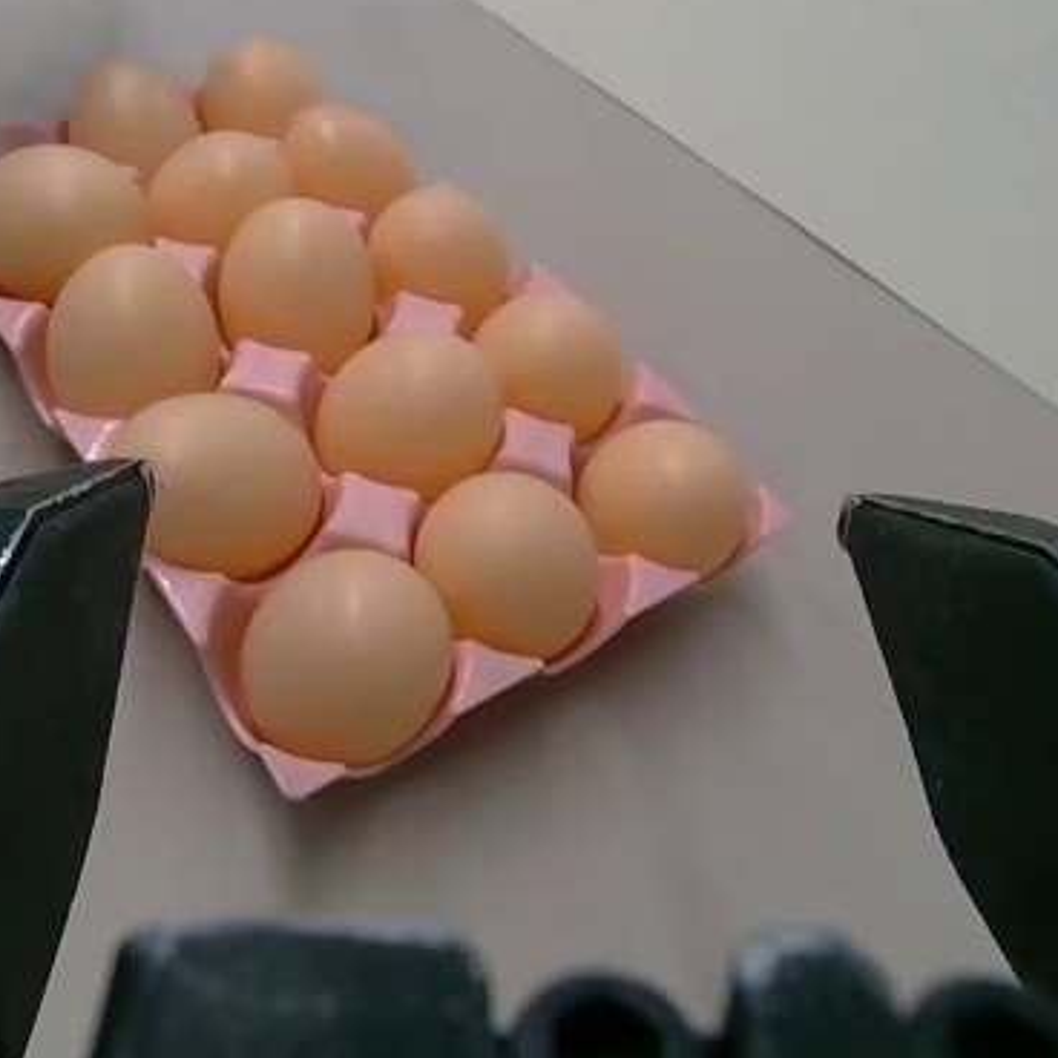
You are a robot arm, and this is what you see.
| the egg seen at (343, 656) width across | 4 cm |
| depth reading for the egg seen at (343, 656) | 21 cm |
